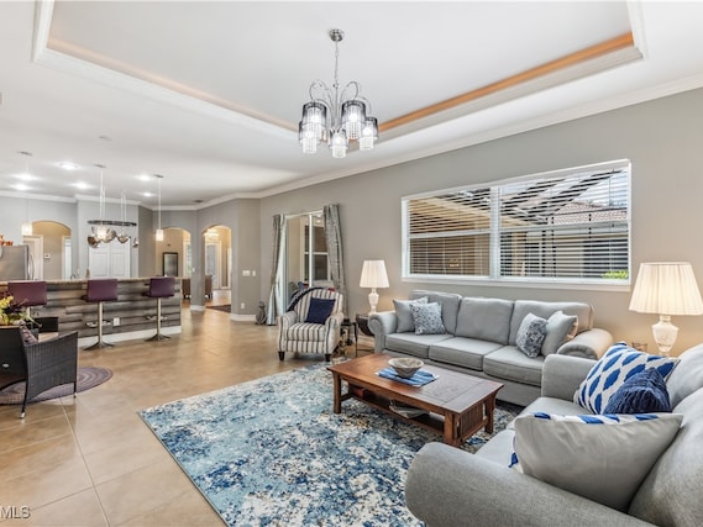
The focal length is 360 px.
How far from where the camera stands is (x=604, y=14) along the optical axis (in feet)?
8.58

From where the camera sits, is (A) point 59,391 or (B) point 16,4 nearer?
(B) point 16,4

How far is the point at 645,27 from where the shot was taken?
245cm

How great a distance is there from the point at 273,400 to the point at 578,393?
2.50m

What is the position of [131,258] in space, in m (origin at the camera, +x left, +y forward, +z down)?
(5.72, 9.21, -0.13)

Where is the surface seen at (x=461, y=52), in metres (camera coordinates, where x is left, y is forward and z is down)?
(-0.91, 3.04, -1.76)

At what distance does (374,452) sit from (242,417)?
3.95 ft

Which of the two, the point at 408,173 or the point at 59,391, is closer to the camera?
the point at 59,391

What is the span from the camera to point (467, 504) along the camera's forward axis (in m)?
1.13

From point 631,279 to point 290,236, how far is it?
19.0ft

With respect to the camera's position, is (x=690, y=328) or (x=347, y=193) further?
(x=347, y=193)

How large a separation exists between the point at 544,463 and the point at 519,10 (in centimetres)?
282

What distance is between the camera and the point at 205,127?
414cm

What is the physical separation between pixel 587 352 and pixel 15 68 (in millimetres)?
5069

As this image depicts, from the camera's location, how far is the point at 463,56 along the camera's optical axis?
10.2ft

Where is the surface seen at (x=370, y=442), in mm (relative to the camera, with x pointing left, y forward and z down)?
(-133, 2688, 1326)

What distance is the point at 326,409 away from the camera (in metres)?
3.26

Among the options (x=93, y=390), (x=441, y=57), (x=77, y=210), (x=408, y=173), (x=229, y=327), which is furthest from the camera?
(x=77, y=210)

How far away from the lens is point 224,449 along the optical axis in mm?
2564

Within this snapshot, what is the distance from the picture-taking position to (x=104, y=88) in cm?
316

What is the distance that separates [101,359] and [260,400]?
287cm

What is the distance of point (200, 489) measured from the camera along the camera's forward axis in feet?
6.97

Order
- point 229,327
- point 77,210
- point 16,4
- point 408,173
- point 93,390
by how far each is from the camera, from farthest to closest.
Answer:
point 77,210 > point 229,327 > point 408,173 > point 93,390 > point 16,4
